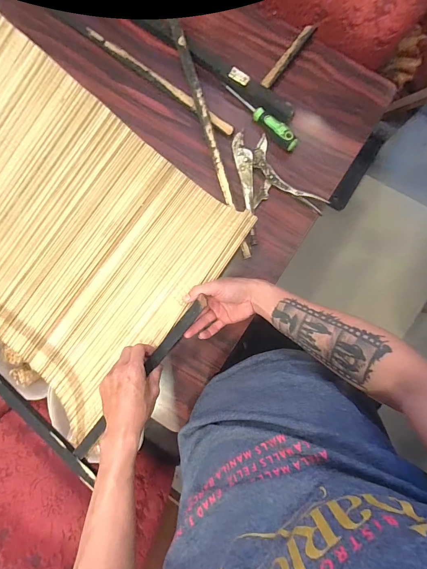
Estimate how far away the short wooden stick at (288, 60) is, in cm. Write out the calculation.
Edge pixels: (313, 24), (264, 86)
Physical size across the view: about 14.9 cm
Size in pixels = sqrt((313 - 264)^2 + (86 - 24)^2) = 79 px
Focal length: about 300 px
Depth = focal length * physical size / size in pixels = 300 * 14.9 / 79 = 56.6 cm
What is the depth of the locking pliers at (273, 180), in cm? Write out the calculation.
Edge pixels: (241, 131), (320, 215)
Physical size across the view: about 22.3 cm
Size in pixels = sqrt((320 - 241)^2 + (215 - 131)^2) = 115 px
Depth = focal length * physical size / size in pixels = 300 * 22.3 / 115 = 58.2 cm
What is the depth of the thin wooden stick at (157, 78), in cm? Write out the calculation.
Edge pixels: (85, 28), (233, 133)
Physical size across the view: about 36.3 cm
Size in pixels = sqrt((233 - 85)^2 + (133 - 28)^2) = 181 px
Depth = focal length * physical size / size in pixels = 300 * 36.3 / 181 = 60.2 cm
